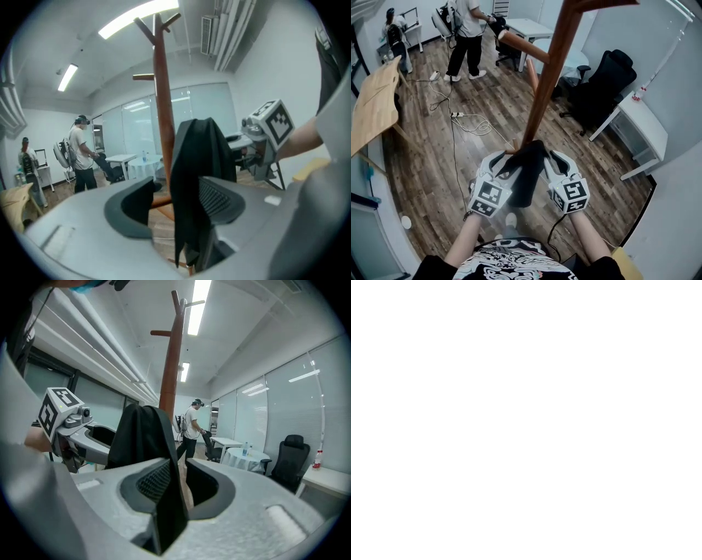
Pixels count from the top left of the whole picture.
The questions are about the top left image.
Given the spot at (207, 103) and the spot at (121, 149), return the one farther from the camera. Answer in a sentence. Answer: As for the spot at (207, 103) and the spot at (121, 149), the farther away is the spot at (121, 149).
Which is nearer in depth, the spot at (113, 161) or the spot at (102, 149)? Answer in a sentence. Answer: Out of the spot at (113, 161) and the spot at (102, 149), closest to the camera is the spot at (113, 161).
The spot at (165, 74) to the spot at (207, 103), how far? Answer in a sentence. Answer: Between the spot at (165, 74) and the spot at (207, 103), the distance is 7.1 ft.
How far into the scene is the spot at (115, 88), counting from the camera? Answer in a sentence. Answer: From the lens, the spot at (115, 88) is about 7.8 ft away.
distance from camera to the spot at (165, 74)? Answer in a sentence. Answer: The spot at (165, 74) has a depth from the camera of 0.5 ft.
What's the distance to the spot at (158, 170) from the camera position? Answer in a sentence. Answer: Measured from the camera, the spot at (158, 170) is 5.2 ft away.
